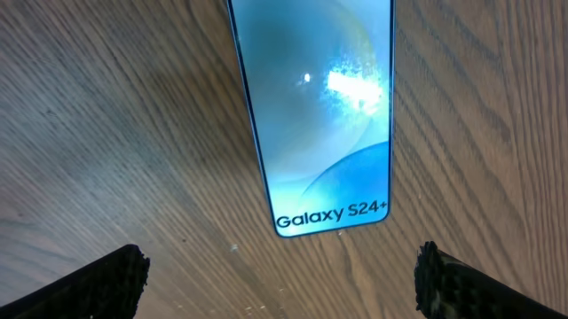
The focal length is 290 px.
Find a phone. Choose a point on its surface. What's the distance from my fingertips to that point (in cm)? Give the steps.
Where the fingertips would meet: pixel (281, 261), depth ≈ 9.5 cm
Phone: pixel (315, 115), depth ≈ 15.1 cm
Ahead = object depth − fingertip depth = 15.1 − 9.5 = 5.6 cm
Right of the fingertips ≈ 1.7 cm
Down from the fingertips ≈ -5.7 cm
Straight-line distance = √(ahead² + right² + down²) = √(5.6² + 1.7² + (-5.7)²) = 8.2 cm
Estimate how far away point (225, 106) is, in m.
0.15
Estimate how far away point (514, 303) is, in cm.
6.1
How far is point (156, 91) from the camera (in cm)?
14.7
